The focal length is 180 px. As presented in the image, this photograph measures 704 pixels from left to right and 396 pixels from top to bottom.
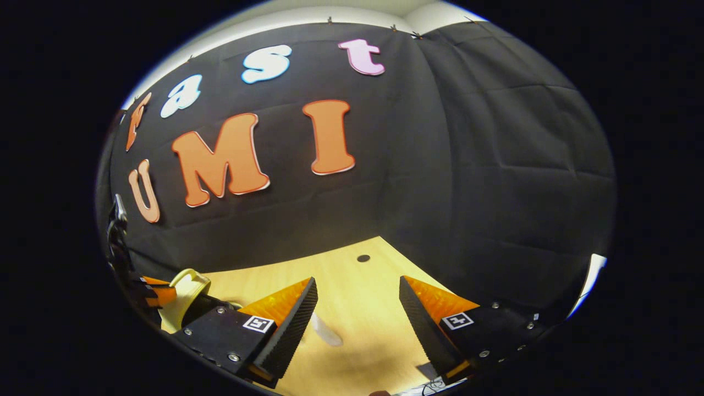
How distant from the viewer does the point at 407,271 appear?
0.57m

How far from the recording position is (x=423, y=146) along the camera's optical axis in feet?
2.38

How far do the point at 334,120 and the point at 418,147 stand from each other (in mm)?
399

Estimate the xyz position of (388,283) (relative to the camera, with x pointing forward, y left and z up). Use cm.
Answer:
(53.0, -12.4, -30.8)

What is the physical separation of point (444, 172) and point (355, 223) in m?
0.51

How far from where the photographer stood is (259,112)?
0.48m

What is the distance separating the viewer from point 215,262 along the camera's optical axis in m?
0.60

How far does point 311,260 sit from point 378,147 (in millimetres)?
635

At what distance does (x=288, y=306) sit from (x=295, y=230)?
25.14 inches

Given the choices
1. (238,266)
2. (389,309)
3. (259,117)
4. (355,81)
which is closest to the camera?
(389,309)

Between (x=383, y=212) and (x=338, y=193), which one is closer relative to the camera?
(x=338, y=193)

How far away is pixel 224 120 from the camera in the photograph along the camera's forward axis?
1.436 feet

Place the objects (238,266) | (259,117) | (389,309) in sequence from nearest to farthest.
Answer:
1. (389,309)
2. (259,117)
3. (238,266)

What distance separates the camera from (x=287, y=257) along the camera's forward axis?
729 mm

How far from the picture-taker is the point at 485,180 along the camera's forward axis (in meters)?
0.60

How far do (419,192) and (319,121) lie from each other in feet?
1.85

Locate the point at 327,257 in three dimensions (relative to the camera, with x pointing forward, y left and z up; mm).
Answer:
(756, 109, -277)

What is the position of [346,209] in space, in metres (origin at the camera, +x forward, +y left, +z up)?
(0.758, 0.024, -0.034)

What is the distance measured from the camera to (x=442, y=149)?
28.06 inches

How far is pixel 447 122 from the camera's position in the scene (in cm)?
68.0

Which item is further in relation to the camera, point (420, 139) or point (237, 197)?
point (420, 139)

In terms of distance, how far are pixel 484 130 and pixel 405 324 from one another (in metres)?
0.85

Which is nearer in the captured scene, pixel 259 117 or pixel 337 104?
pixel 259 117
